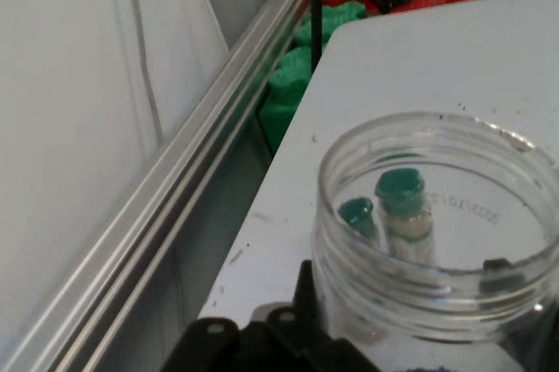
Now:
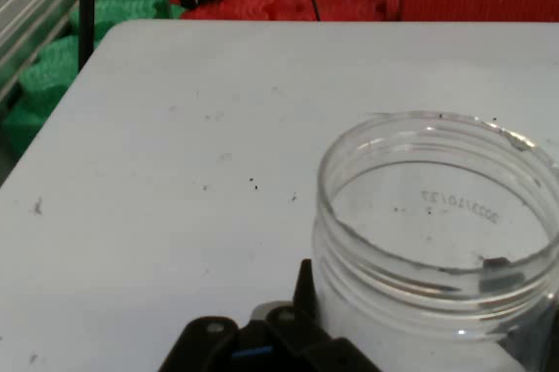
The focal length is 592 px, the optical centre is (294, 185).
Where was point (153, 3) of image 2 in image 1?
[355, 14]
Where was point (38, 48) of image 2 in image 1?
[277, 59]
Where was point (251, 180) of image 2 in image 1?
[458, 105]
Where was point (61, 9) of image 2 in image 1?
[287, 30]
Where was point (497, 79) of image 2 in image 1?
out of view
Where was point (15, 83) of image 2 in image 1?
[266, 83]
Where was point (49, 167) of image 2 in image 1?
[314, 118]
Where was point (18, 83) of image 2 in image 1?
[268, 83]
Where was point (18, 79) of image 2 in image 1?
[268, 80]
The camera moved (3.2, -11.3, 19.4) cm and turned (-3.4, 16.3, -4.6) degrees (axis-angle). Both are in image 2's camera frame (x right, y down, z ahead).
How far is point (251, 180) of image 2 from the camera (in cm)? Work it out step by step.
Same point in image 1: (458, 105)
Lens distortion: small
With the camera's turn undone = (458, 105) rotated by (3.4, -16.3, 4.6) degrees = (293, 79)
Parallax in y = 79 - 180 = -101 px
Pixels from centre = 79 - 185 = -106 px
Depth = (focal length × move down - pixels from centre × move ahead) / parallax = (592 × (-11.3) - (-106) × 19.4) / (-101) = (-6689.6 - (-2056.4)) / (-101) = -4633.2 / (-101) = 45.9 cm
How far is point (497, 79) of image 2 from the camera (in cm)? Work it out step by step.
Same point in image 1: out of view, so can't triangulate
Depth by eye ≈ 55.3 cm
